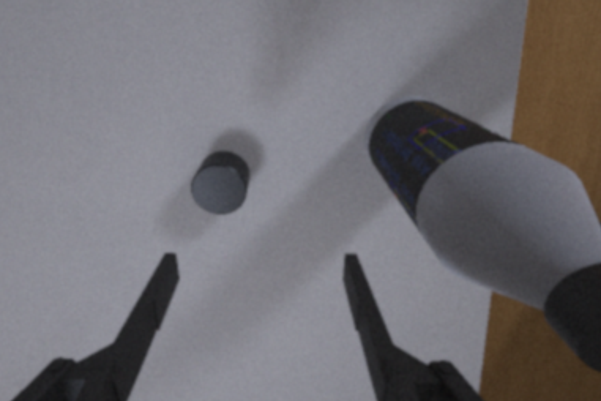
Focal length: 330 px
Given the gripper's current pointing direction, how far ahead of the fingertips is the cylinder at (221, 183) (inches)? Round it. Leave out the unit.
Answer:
3
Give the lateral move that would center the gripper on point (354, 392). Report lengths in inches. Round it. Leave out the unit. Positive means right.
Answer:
+4
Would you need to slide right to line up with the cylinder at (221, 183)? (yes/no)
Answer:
No
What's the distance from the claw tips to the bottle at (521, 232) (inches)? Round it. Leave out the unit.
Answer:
4
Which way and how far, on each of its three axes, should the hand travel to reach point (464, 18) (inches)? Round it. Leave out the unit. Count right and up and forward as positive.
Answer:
[+5, +5, +4]
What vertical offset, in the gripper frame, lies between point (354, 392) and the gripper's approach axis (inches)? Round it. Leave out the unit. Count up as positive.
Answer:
-10
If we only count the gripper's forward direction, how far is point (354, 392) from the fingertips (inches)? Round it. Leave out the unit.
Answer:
4
